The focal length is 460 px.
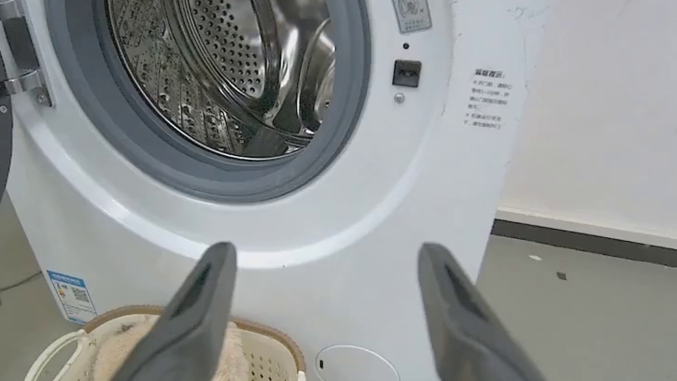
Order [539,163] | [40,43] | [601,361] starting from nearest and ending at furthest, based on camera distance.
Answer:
1. [40,43]
2. [601,361]
3. [539,163]

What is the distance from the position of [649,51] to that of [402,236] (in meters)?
0.598

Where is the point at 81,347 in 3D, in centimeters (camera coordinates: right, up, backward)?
(-32.3, -19.8, -54.3)

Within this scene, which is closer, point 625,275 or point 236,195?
point 236,195

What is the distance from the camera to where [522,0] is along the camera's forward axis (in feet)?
1.112

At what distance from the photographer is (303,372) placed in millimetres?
511

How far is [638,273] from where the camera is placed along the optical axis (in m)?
0.935

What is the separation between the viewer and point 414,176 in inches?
17.01

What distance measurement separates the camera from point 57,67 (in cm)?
49.6

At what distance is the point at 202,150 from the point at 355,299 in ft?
0.843

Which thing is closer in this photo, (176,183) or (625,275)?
(176,183)

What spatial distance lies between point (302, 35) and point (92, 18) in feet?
1.203

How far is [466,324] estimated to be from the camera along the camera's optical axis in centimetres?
8.5

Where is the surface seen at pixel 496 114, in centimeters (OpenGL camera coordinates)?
(12.7, 6.0, -38.0)

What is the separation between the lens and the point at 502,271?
3.039ft

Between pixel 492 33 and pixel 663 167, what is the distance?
69.1 centimetres

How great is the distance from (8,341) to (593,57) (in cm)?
109.3

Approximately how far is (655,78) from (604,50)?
0.098 m

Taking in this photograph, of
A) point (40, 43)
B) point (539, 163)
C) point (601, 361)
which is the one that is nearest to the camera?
point (40, 43)

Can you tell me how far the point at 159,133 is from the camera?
1.868 feet

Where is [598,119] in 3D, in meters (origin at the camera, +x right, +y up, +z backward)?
(0.460, 0.123, -0.839)

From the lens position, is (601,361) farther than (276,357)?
Yes

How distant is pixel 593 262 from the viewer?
96.3 cm
